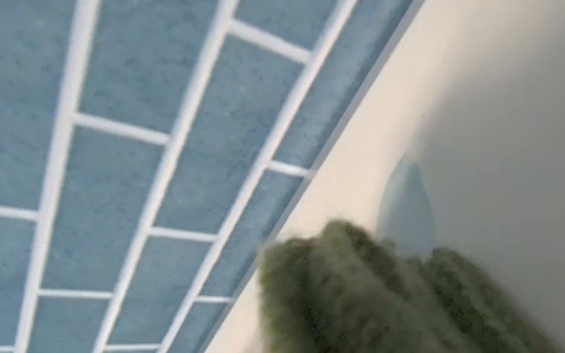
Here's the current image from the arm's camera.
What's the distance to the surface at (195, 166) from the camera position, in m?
0.255 meters.
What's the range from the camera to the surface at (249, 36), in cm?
21.1 centimeters.
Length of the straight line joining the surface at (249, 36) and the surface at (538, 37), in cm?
11.8 centimeters.
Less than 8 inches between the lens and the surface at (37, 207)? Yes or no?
No.
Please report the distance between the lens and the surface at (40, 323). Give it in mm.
328 millimeters.
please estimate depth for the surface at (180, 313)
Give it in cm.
33.9 centimeters.
